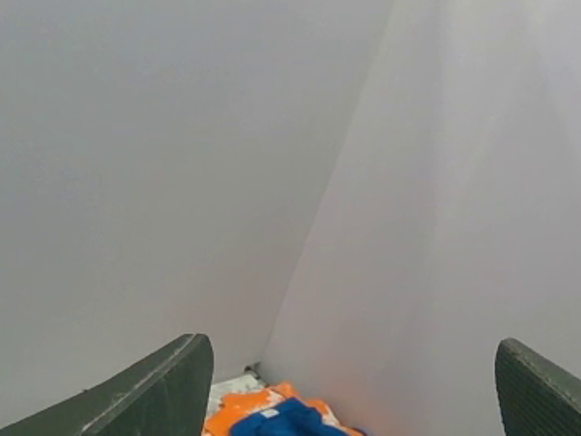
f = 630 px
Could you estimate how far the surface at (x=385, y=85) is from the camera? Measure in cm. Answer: The surface at (x=385, y=85) sits about 101.1 centimeters away.
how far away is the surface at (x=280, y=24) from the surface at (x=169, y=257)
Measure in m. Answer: Just about 0.370 meters.
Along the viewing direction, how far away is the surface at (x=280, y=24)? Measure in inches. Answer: Roughly 34.6 inches from the viewpoint.
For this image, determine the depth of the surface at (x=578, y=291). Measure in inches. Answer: 31.3 inches or so.
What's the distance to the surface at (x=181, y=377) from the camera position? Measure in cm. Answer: Somewhere near 12.8 centimeters.
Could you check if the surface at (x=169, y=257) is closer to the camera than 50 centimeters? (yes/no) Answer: No
